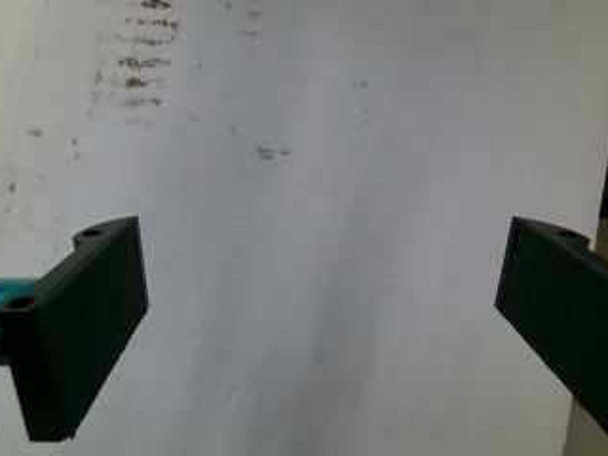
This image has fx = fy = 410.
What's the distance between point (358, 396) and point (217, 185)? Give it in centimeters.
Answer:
Roughly 12.4 centimeters
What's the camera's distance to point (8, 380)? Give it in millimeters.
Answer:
Roughly 204 millimeters
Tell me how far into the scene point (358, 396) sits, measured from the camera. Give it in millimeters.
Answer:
Roughly 197 millimeters
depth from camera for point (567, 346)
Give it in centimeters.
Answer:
Roughly 8.4 centimeters
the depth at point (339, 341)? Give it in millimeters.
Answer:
Roughly 199 millimeters
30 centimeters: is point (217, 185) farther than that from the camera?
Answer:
No
